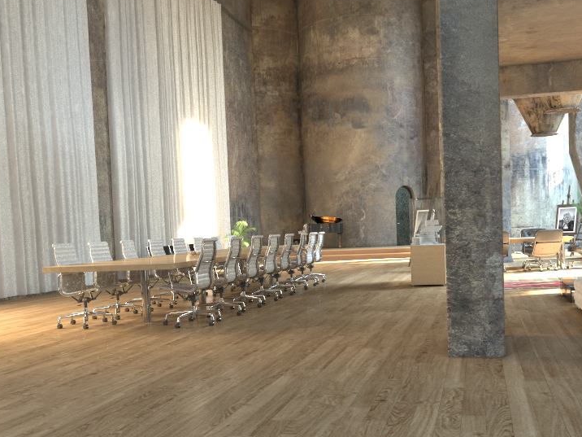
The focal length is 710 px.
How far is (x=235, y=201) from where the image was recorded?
25559 millimetres

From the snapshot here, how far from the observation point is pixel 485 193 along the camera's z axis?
5593mm

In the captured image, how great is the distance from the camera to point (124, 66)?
58.2 ft

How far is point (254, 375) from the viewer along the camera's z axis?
5266mm

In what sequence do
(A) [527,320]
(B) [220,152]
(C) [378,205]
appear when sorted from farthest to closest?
(C) [378,205]
(B) [220,152]
(A) [527,320]

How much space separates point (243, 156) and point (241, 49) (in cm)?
396

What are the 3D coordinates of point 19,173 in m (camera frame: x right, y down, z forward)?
(-5.01, -0.81, 13.53)

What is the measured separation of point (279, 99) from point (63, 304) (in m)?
18.3

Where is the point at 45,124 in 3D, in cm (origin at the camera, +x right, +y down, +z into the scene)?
(-479, -182, 1433)

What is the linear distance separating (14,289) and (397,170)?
17.1m

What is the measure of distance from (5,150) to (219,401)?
397 inches

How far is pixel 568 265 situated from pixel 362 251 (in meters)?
10.1

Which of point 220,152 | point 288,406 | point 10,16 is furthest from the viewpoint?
point 220,152

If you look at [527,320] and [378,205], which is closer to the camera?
[527,320]

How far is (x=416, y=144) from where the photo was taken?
27795 millimetres

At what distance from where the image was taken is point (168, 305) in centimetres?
1096

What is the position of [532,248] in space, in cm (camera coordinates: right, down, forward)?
(521, 65, 1526)

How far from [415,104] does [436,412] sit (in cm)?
2483

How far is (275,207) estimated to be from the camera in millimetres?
28584

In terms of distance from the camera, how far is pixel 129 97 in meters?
17.9

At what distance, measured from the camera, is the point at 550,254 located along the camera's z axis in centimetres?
1495

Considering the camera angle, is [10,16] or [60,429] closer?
[60,429]
